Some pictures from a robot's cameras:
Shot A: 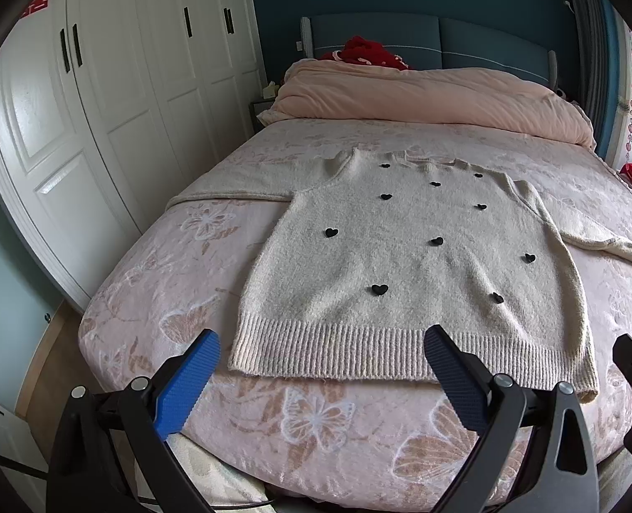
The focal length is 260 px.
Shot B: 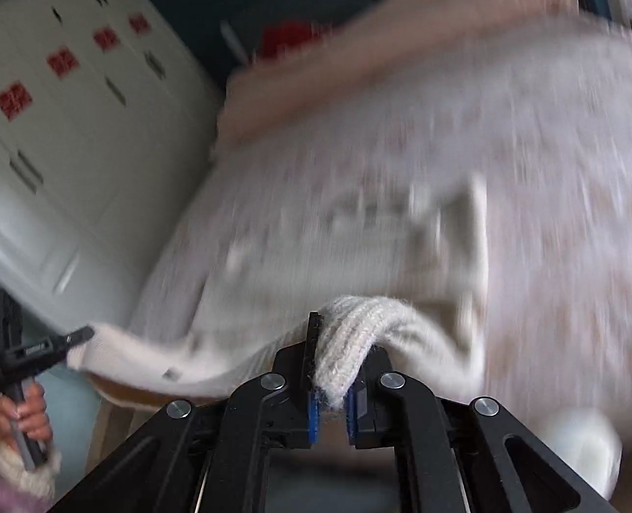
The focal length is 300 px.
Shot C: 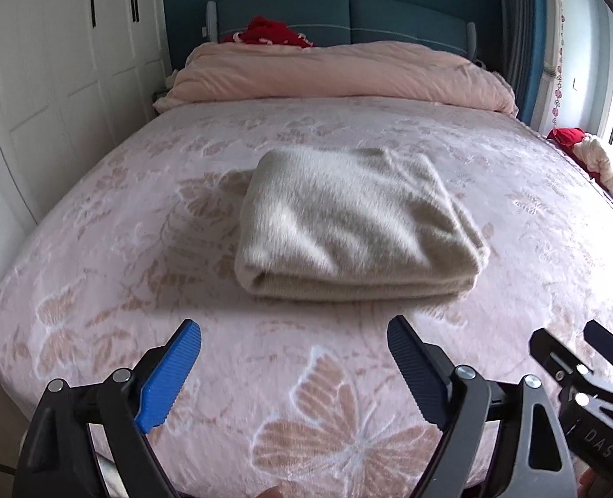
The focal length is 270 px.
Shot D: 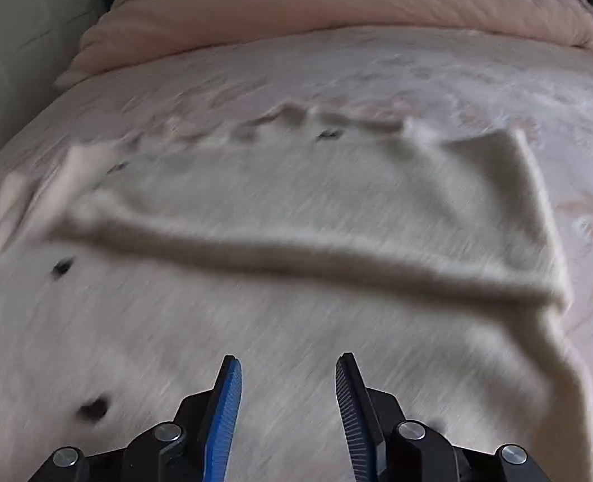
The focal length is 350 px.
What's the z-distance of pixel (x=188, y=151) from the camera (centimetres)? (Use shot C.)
49.7 cm.
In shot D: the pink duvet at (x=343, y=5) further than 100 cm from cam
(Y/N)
N.
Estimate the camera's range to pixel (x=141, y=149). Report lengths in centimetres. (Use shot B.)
147.9 cm.
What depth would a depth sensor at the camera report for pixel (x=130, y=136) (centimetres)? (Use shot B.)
141.0 cm.
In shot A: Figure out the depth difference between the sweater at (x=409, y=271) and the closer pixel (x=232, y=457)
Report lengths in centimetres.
13.8 cm.
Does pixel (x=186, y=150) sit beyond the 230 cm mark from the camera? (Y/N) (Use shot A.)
N.
